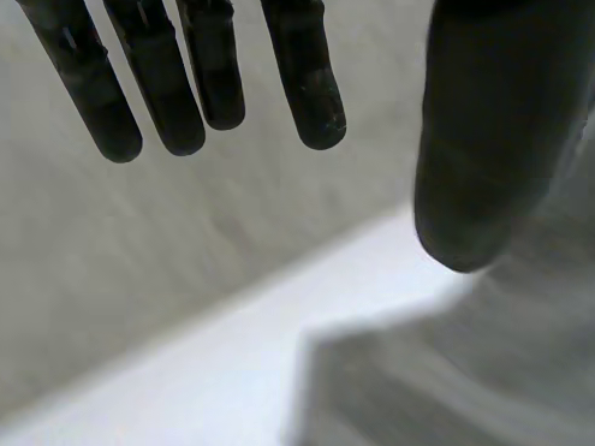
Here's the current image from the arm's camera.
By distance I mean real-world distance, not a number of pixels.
Measured point to point, the spot at pixel x=114, y=184 and the spot at pixel x=148, y=224 are 6.8 centimetres apart.
Measured point to point, the spot at pixel x=311, y=202 and the spot at pixel x=273, y=82 are 19.7 centimetres apart.
Measured point to point, the spot at pixel x=239, y=254 and the spot at pixel x=164, y=150 are 18.5 centimetres apart.
Seen from the camera, of the spot at pixel x=239, y=254 and the spot at pixel x=399, y=197 the further one is the spot at pixel x=399, y=197.
In this image, the depth of the spot at pixel x=164, y=150 is roughly 63.1 centimetres.
From where the picture was taken, the spot at pixel x=273, y=82 is about 71.3 centimetres away.
Measured from the camera, the spot at pixel x=311, y=202 is 75.9 centimetres away.
From where the picture was taken, the spot at pixel x=148, y=224 is about 62.5 centimetres away.
